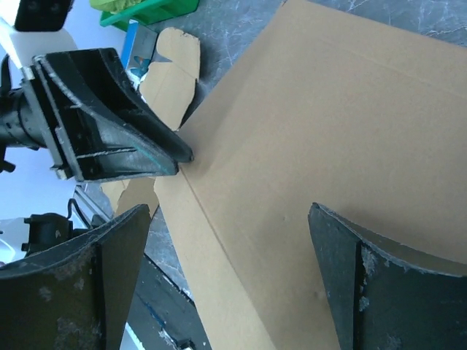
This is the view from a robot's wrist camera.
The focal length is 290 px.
Determine the left-right offset of the cardboard near (341, 117) from the fingertips. Measure in cm.
Answer:
right: 7.3 centimetres
how far forward must the claw go to be level with the cardboard near (341, 117)
Measure in cm.
Answer:
~6.4 centimetres
